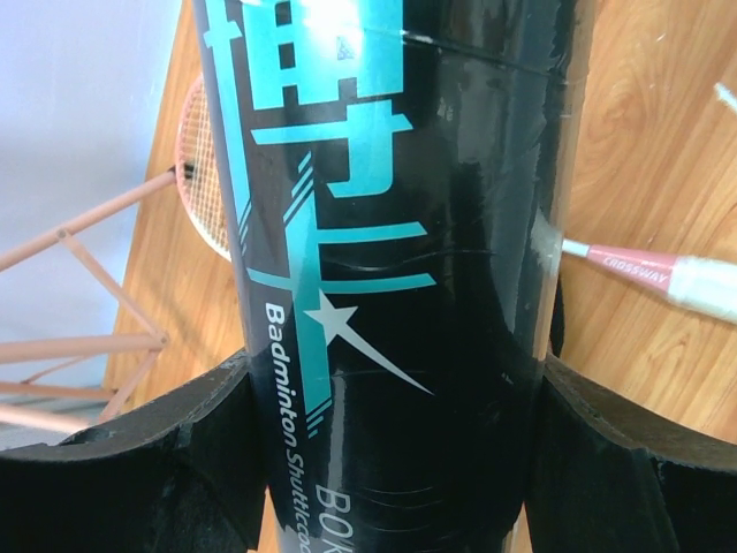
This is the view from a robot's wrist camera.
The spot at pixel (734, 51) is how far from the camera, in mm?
229
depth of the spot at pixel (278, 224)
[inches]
2.9
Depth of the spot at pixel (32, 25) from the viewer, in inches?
21.2
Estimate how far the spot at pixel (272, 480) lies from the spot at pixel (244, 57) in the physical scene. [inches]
3.2
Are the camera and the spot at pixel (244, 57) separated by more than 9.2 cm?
nope
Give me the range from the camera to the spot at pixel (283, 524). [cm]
10.5
